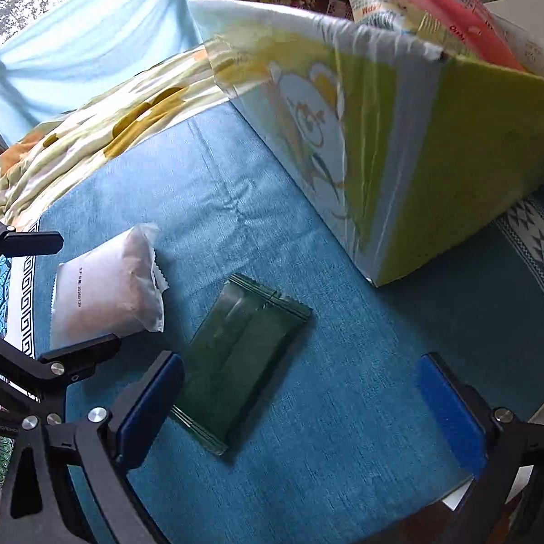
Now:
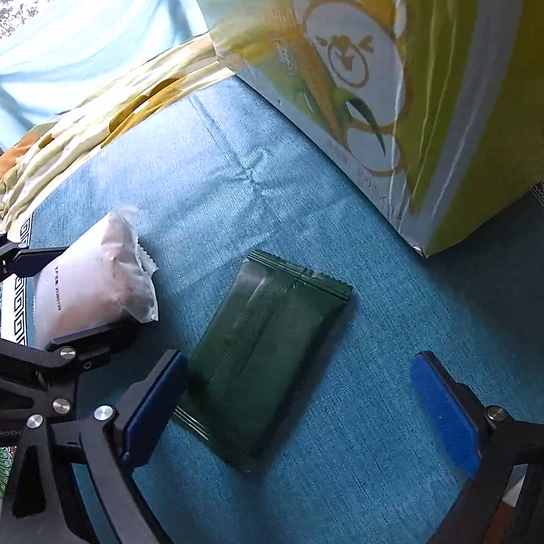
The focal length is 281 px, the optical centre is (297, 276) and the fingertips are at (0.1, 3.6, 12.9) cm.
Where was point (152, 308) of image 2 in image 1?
[160, 320]
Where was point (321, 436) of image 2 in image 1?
[280, 430]
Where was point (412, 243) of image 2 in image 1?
[365, 275]
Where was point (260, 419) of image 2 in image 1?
[231, 413]
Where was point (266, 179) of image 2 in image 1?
[249, 210]
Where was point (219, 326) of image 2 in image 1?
[203, 336]
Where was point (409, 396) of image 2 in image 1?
[355, 402]
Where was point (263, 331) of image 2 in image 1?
[237, 342]
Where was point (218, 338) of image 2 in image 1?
[202, 346]
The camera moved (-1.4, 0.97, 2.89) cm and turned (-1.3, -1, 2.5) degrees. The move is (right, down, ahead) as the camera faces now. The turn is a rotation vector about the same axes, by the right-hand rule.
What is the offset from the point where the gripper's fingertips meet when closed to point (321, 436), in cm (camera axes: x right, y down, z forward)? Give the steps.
Match in image 1: (280, 430)
Lens distortion: too large to triangulate
Estimated depth ≈ 11.1 cm
Right of the camera ≈ 1.1 cm
Down from the camera ≈ 7.2 cm
Offset = (right, down, depth) - fingertips = (1.1, 7.2, 11.1) - (0.1, 3.6, 12.9) = (1.0, 3.6, -1.8) cm
If I closed now, would that point be between the fingertips? no
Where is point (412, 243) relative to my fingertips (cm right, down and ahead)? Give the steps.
Match in image 1: (365, 275)
Lens distortion: too large to triangulate
Estimated depth ≈ 12.0 cm
Right of the camera ≈ 5.3 cm
Down from the camera ≈ -1.5 cm
Offset = (right, down, depth) - fingertips = (5.3, -1.5, 12.0) - (0.1, 3.6, 12.9) = (5.2, -5.1, -0.9) cm
If I closed now, would that point be between the fingertips? no
